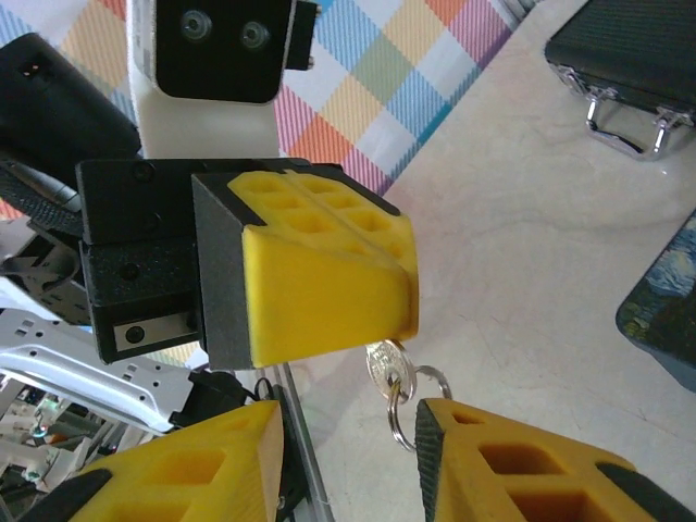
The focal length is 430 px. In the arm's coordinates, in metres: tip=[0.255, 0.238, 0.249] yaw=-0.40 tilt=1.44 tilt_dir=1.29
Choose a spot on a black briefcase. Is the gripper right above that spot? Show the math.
Black briefcase: at (624, 51)
Where the gripper would land: below the picture
Offset right in the picture ≈ 0.179 m
Offset up in the picture ≈ 0.345 m
Picture right, in the arm's axes = (cos(yaw), sin(yaw)) = (cos(-0.40), sin(-0.40)) = (0.921, -0.389)
Picture up, in the arm's axes = (-sin(yaw), cos(yaw)) = (0.389, 0.921)
Move = offset right × picture right + offset up × picture up = 0.179 × (0.921, -0.389) + 0.345 × (0.389, 0.921) = (0.299, 0.248) m
Goal = tip + move = (0.255, 0.238) + (0.299, 0.248) = (0.554, 0.486) m
Length of the move = √(0.299² + 0.248²) = 0.388 m
Lined up (within 0.02 m)? 0.388 ≥ 0.02, so no
